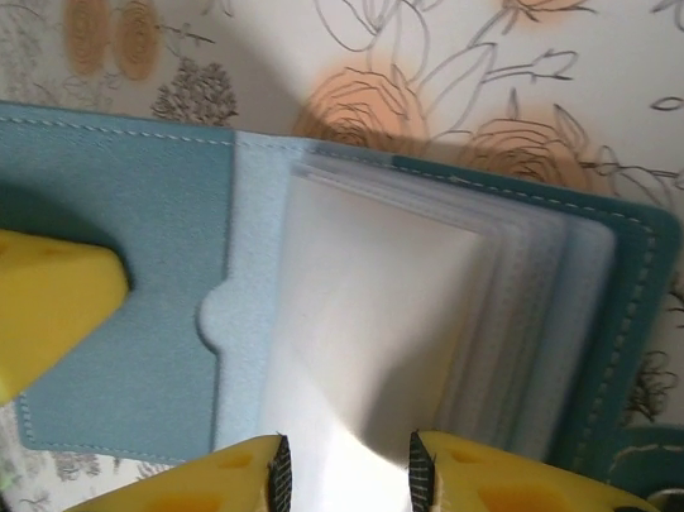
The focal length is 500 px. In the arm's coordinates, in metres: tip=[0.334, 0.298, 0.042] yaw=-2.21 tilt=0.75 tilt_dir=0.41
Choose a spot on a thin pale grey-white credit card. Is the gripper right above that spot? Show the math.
Thin pale grey-white credit card: pixel (360, 344)
Where the gripper would land: (373, 442)
Offset right in the picture ~ -0.003 m
Offset up in the picture ~ 0.020 m
Picture right, in the arm's axes = (cos(yaw), sin(yaw)) = (cos(-2.21), sin(-2.21)) = (-0.597, -0.803)
Picture up, in the arm's axes = (-sin(yaw), cos(yaw)) = (0.803, -0.597)
Move = offset right * picture right + offset up * picture up = -0.003 * (-0.597, -0.803) + 0.020 * (0.803, -0.597) = (0.018, -0.010) m
Target = tip + move = (0.334, 0.298) + (0.018, -0.010) = (0.352, 0.288) m
Length of the move = sqrt(0.018**2 + (-0.010)**2) = 0.021 m
Lined up (within 0.02 m)? 0.021 >= 0.02, so no
